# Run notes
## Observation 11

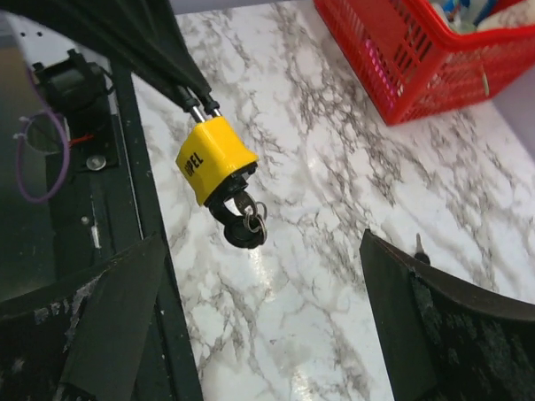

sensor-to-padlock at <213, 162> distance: 19.0 cm
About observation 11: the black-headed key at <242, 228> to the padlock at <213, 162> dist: 4.6 cm
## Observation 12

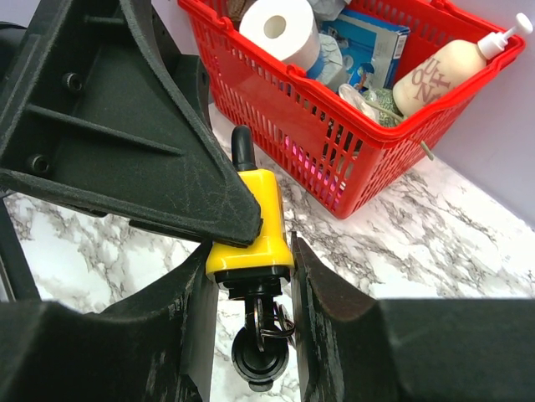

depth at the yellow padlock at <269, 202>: 10.8 cm
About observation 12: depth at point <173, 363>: 7.2 cm
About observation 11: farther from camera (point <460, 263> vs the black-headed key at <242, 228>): point <460, 263>
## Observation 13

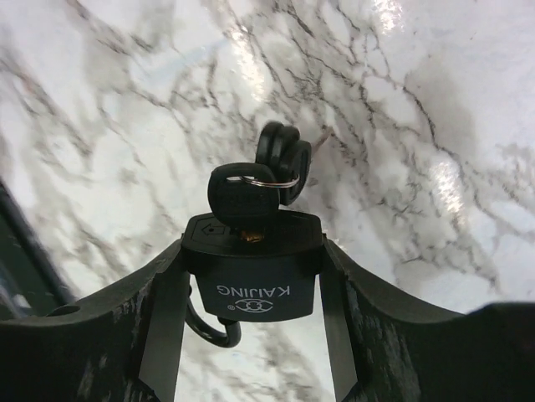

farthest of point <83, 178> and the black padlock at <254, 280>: point <83, 178>
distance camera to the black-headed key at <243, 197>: 12.2 cm
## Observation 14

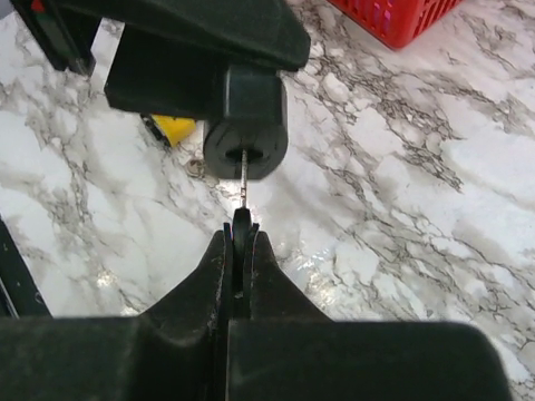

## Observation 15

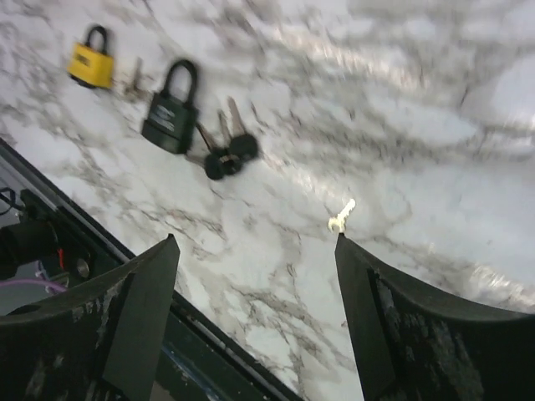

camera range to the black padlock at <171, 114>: 31.7 cm
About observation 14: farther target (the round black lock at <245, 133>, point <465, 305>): point <465, 305>
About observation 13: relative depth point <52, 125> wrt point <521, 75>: 10.5 cm
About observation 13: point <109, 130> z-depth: 23.8 cm
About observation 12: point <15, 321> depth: 3.4 cm
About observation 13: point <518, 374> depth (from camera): 3.3 cm
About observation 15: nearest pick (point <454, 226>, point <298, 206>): point <454, 226>
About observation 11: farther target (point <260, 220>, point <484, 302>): point <260, 220>
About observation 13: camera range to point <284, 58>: 18.2 cm
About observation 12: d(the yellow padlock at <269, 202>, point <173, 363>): 5.5 cm
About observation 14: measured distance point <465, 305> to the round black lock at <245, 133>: 31.0 cm
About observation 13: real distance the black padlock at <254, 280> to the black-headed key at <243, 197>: 3.4 cm
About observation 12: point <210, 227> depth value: 10.1 cm
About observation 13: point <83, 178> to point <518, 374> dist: 29.3 cm
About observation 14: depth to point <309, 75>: 48.0 cm
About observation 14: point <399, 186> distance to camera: 42.1 cm
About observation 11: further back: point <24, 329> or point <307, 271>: point <307, 271>
